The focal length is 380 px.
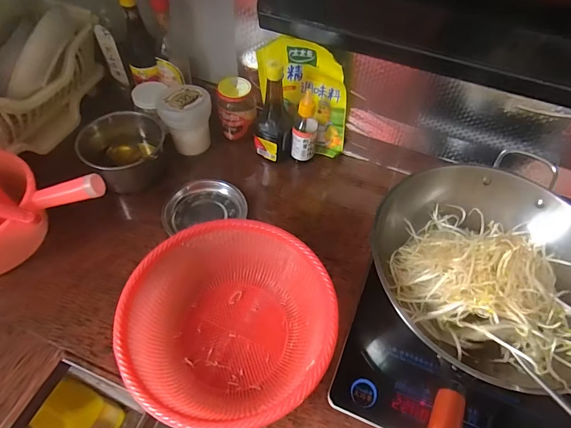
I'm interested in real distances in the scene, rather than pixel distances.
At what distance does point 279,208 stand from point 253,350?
0.279 m

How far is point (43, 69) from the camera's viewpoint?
699 millimetres

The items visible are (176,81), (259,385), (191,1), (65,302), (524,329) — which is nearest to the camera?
(524,329)

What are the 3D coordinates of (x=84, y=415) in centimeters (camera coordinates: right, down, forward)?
(-49.3, 49.6, 93.1)

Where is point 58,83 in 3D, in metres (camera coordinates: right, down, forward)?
(-0.450, -0.258, 0.756)

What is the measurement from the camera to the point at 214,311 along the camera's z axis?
0.602m

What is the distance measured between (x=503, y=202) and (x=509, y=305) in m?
0.209

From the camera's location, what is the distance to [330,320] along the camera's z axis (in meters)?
0.501

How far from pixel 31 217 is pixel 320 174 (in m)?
0.532

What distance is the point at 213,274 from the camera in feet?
2.030

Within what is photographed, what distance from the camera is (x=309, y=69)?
71.1 centimetres

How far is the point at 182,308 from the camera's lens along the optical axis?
587mm

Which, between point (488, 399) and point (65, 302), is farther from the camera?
point (65, 302)

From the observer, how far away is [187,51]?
782 millimetres

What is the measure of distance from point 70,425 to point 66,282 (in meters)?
0.505

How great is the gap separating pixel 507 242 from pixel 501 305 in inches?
3.33

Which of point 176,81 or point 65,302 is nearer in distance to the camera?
point 65,302

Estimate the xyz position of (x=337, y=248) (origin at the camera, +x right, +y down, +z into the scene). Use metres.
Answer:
(0.097, 0.064, 0.702)

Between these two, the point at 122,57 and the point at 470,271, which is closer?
the point at 470,271

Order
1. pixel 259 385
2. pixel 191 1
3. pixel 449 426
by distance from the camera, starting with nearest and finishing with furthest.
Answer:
pixel 449 426, pixel 259 385, pixel 191 1

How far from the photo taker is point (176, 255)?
22.47 inches

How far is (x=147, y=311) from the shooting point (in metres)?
0.535

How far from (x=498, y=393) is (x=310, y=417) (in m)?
0.256
